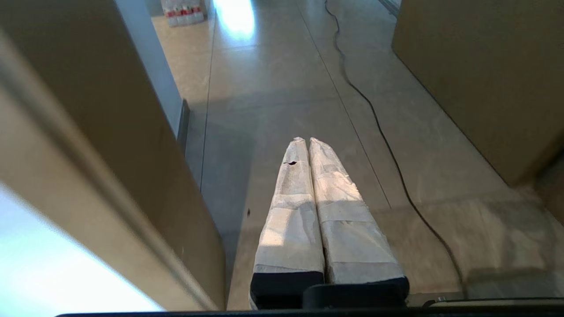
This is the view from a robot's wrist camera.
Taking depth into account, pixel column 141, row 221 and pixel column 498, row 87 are 107.7 centimetres apart.
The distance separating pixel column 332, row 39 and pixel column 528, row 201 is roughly 129.0 centimetres.
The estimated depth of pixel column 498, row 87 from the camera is 91.7 centimetres.
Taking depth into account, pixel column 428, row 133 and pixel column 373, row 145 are 23.6 centimetres apart.
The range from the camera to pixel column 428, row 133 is 112.8 centimetres.
